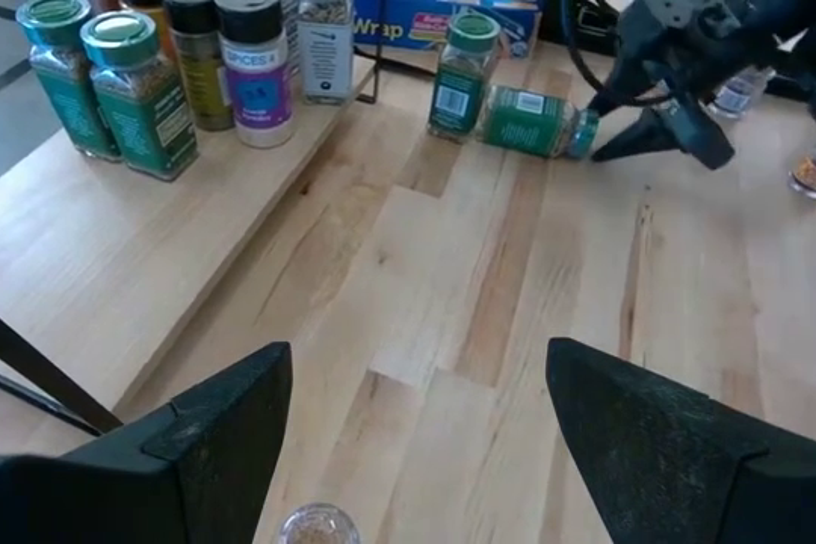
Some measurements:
Q1. Which one is less far from the gripper tips: the green-labelled jar seen at (532,123) or the green lid seen at (118,35)? Reply in plain English.
A1. Looking at the green-labelled jar seen at (532,123) and the green lid seen at (118,35), the one closer to the robot's fingers is the green lid.

